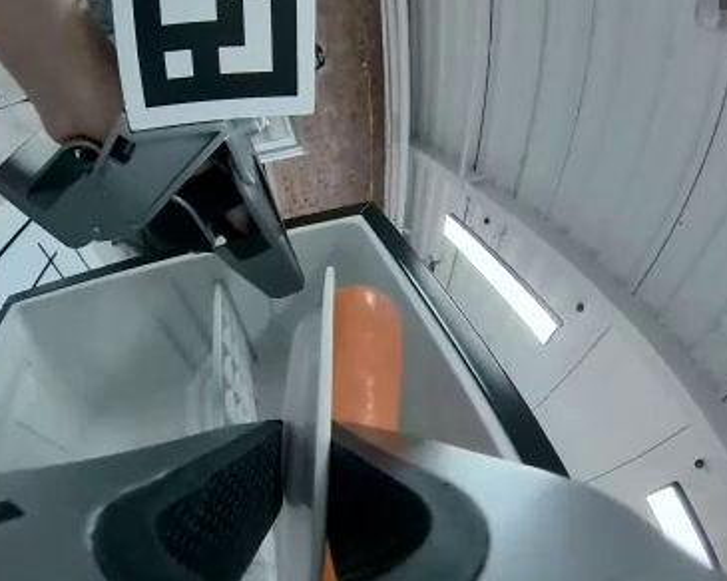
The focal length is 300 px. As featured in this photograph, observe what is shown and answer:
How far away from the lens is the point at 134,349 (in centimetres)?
27.5

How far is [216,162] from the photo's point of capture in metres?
0.105

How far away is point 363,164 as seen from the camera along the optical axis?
307.0 cm

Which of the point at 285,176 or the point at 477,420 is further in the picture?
the point at 285,176

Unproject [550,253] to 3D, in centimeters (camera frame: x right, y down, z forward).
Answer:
(113.2, -20.7, 173.9)

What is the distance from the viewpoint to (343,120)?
2675 mm

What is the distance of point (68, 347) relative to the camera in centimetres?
23.8

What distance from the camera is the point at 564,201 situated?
1744mm

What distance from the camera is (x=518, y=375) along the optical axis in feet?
8.479

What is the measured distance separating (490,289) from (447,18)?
7.579 ft

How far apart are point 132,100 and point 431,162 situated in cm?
285.3

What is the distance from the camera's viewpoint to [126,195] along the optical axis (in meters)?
0.091

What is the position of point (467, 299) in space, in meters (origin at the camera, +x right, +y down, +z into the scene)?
(1.065, 0.095, 3.127)

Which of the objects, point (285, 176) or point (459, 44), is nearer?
point (459, 44)

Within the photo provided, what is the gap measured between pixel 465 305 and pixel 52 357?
3261mm

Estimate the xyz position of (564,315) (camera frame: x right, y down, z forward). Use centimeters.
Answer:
(138.9, 17.7, 197.7)

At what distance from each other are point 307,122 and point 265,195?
2897 millimetres

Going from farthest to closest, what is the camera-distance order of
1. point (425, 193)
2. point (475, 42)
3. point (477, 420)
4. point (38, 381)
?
point (425, 193), point (475, 42), point (38, 381), point (477, 420)

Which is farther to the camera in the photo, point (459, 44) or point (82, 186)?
point (459, 44)

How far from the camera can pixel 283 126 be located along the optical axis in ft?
5.767

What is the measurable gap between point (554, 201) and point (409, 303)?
6.778 ft

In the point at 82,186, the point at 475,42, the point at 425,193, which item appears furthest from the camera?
the point at 425,193

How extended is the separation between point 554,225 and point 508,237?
44.8 centimetres
